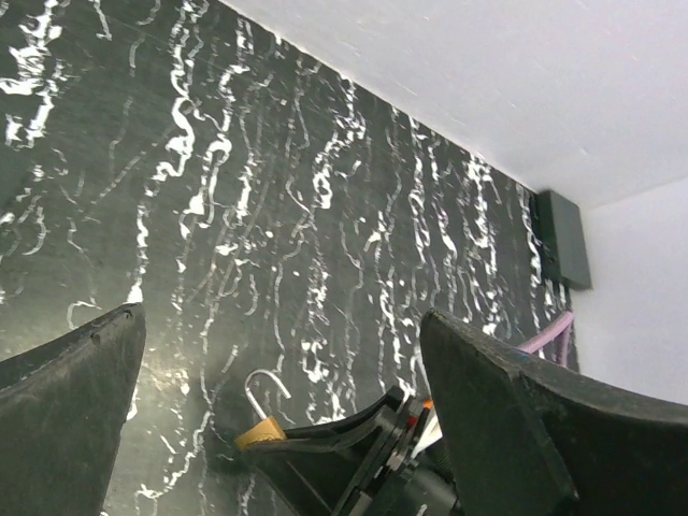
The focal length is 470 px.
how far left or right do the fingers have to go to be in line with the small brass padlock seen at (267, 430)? Left: 1.3 cm
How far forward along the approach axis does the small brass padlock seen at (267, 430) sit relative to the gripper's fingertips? 4.3 cm
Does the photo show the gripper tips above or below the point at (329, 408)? Above
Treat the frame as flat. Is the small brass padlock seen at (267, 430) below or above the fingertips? Below
